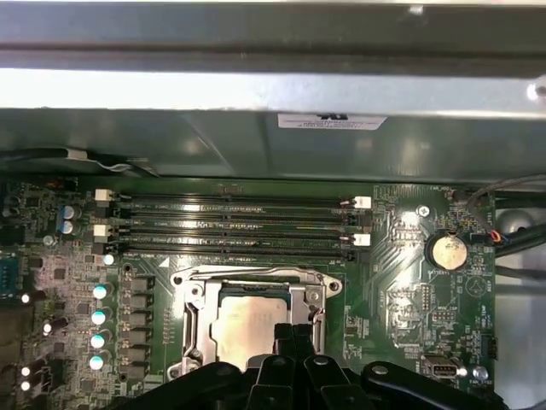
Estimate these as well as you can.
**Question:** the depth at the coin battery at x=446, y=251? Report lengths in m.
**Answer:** 0.196 meters.

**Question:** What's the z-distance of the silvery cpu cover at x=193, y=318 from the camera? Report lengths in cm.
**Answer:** 19.9 centimeters.

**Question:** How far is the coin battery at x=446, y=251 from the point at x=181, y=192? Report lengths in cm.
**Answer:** 16.1 centimeters.

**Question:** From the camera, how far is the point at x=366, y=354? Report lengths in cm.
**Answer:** 20.0 centimeters.

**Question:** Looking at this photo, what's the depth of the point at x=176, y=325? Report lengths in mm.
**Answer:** 204 millimeters.

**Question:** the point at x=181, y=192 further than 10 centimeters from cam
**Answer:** Yes.

